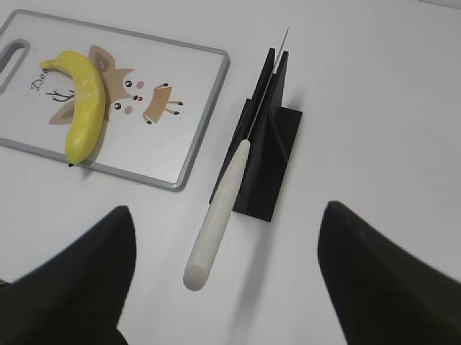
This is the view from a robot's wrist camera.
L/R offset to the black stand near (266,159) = right 5.2 centimetres
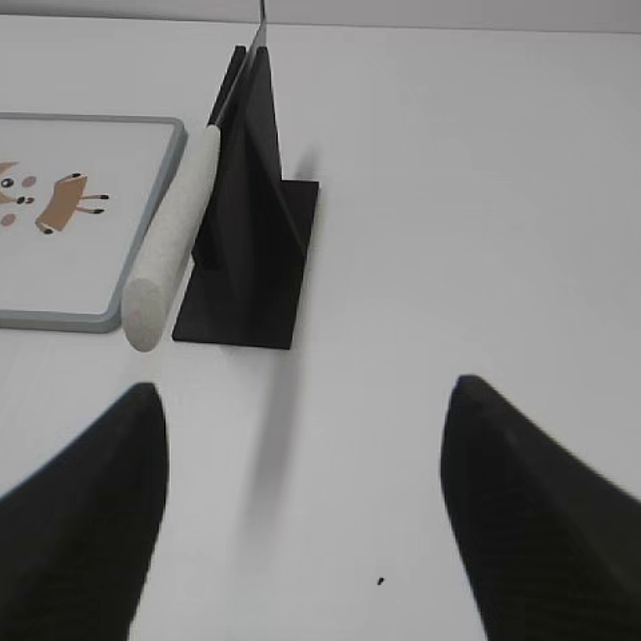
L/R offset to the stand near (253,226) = left 2.9 centimetres
